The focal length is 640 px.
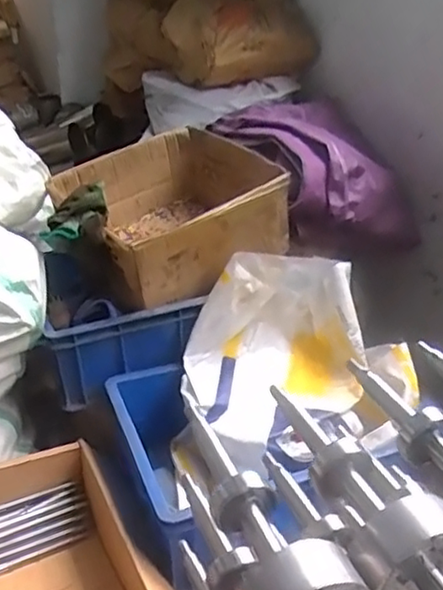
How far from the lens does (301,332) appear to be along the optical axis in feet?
3.40

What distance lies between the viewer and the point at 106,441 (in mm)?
956

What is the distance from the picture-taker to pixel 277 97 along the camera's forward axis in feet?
4.60

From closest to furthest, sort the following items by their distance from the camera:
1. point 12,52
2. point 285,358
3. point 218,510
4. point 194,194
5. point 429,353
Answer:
1. point 218,510
2. point 429,353
3. point 285,358
4. point 194,194
5. point 12,52

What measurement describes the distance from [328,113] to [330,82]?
0.22 meters

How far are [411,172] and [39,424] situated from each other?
841 mm

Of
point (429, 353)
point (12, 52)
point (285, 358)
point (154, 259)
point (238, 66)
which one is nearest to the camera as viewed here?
point (429, 353)

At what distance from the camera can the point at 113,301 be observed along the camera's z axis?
933mm

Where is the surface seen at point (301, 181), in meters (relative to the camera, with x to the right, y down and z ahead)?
(0.133, -0.191, 1.080)

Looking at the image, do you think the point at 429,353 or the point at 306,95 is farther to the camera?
the point at 306,95

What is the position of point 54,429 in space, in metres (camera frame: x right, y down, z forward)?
(-0.271, 0.218, 1.026)

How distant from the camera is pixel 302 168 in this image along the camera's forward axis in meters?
1.07

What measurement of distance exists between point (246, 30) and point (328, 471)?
47.66 inches

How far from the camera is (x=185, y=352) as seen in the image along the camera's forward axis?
0.95 m

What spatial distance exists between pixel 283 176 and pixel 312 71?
656 mm

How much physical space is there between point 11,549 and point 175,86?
98.3 centimetres

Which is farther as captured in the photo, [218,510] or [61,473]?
[61,473]

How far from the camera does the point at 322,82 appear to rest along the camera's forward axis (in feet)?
5.02

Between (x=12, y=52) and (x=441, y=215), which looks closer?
(x=441, y=215)

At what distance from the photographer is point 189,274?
943 mm

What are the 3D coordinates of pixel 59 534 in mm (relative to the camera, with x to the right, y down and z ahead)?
(-229, 338, 896)

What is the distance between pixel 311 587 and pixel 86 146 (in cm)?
137.6

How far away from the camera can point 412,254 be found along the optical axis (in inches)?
51.31
